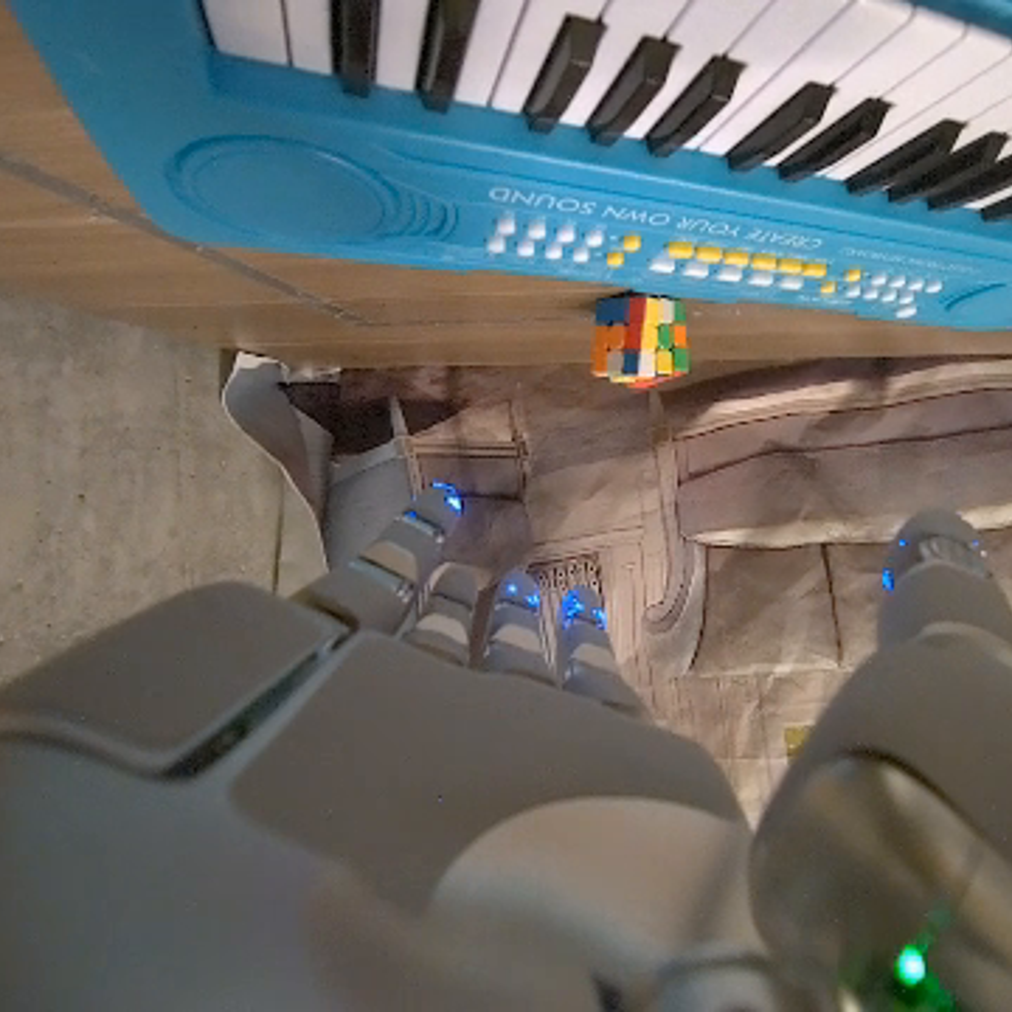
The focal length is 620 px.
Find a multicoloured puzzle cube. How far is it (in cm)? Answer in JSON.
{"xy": [639, 347], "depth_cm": 47.5}
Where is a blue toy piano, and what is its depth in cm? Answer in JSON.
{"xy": [951, 164], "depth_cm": 20.0}
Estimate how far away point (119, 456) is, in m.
0.607
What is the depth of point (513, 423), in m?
0.830
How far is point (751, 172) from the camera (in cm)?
20.1
